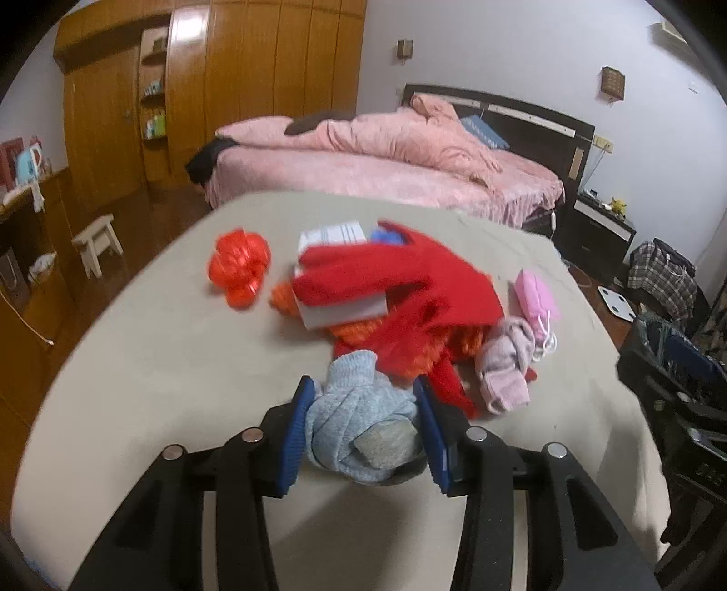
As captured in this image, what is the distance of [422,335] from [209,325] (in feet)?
0.559

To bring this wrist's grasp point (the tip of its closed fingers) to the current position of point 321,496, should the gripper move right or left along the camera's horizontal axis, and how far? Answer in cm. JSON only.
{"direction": "left", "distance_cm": 2.2}

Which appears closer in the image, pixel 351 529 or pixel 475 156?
pixel 351 529

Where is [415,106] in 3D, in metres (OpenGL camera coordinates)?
(0.305, 1.190, -1.295)

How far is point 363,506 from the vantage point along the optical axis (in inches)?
4.72

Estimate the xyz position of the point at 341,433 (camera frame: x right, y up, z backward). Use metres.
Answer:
(-0.008, -0.045, -0.094)

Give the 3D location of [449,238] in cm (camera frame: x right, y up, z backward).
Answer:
(11.8, 9.7, -36.2)

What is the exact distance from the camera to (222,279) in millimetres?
216

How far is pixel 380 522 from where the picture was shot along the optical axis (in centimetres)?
11.3

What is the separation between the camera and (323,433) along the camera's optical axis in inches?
3.82

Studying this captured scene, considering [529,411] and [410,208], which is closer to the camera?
[529,411]

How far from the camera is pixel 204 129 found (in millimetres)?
2021

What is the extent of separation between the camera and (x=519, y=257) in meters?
0.348

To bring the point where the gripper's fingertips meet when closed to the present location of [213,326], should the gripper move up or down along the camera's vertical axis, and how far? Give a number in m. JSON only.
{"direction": "up", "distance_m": 0.021}

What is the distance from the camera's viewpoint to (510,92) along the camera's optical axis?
5.107ft

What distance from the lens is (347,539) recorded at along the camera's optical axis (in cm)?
10.5

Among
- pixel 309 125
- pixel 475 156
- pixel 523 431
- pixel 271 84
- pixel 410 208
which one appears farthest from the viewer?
pixel 271 84

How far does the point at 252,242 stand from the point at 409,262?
15.3 cm

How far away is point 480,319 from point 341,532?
0.149 m

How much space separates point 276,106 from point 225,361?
325.0 cm

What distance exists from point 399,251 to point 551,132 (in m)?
2.322

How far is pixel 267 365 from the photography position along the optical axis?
0.186 metres

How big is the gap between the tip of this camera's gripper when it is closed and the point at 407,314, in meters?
0.055

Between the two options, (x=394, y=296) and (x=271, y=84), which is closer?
(x=394, y=296)

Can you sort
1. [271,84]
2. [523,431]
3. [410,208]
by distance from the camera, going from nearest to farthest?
[523,431] → [410,208] → [271,84]

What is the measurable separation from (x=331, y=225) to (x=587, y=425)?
36.5 centimetres

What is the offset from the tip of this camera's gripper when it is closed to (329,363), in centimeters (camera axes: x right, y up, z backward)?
(-2.4, -0.3, -6.2)
